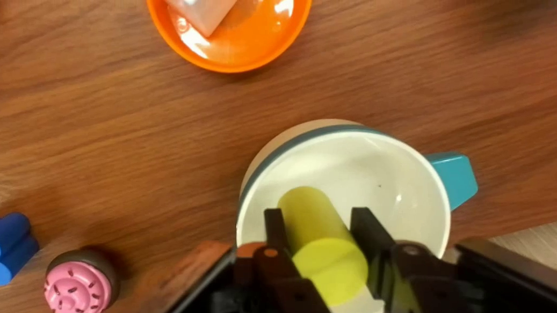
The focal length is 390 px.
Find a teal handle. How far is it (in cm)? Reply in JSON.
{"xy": [451, 162], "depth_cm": 22.0}
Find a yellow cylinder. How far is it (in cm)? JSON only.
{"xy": [329, 261], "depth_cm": 12.3}
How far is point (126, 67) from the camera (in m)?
0.254
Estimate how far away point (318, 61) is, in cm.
25.5
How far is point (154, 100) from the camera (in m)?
0.261
